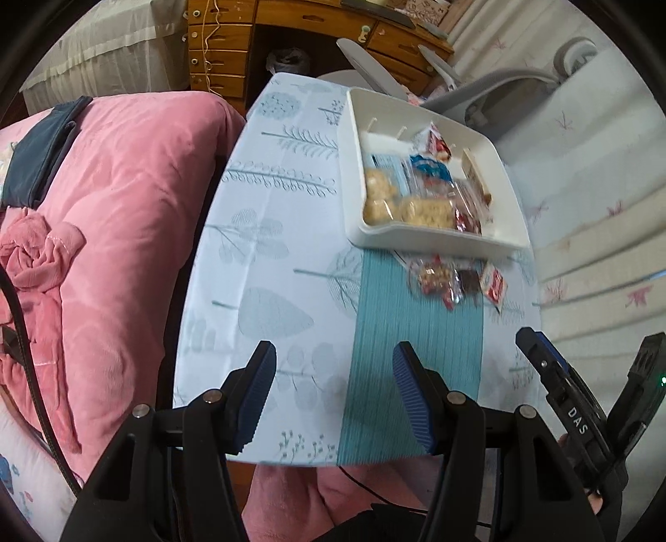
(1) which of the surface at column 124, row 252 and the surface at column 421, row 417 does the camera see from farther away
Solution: the surface at column 124, row 252
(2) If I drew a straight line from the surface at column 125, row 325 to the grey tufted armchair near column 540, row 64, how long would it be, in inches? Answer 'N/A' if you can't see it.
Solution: N/A
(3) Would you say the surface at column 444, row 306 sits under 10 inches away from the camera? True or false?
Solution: false
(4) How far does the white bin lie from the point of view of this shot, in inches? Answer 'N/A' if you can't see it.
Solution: 11.9 inches
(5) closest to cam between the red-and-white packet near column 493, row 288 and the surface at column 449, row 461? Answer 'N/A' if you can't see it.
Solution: the surface at column 449, row 461
